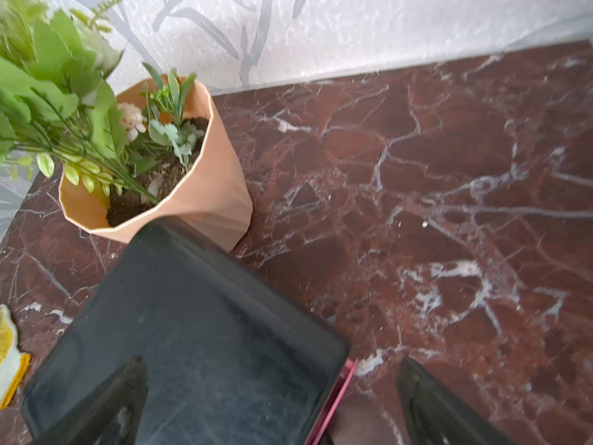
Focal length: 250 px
What's the distance from my viewpoint to the spot at <133, 415>?
A. 0.21 meters
B. 0.13 meters
C. 0.05 meters
D. 0.08 meters
D. 0.08 meters
What depth would a depth sensor at the camera report for the spot at <524, 369>?
A. 0.19 meters
B. 0.09 meters
C. 0.13 meters
D. 0.28 meters
D. 0.28 meters
what depth is the spot at <213, 389> at
A. 0.15 meters
B. 0.46 meters
C. 0.26 meters
A. 0.15 meters
Quick one: depth of the spot at <292, 365>?
A. 0.15 meters
B. 0.24 meters
A. 0.15 meters
Is the spot at <507, 306> or the spot at <81, 346> the nearer one?
A. the spot at <507, 306>
B. the spot at <81, 346>
B. the spot at <81, 346>
Can you tell how far the spot at <258, 315> is from the camera?
A. 0.63 meters
B. 0.16 meters
C. 1.24 meters
D. 0.32 meters
B. 0.16 meters
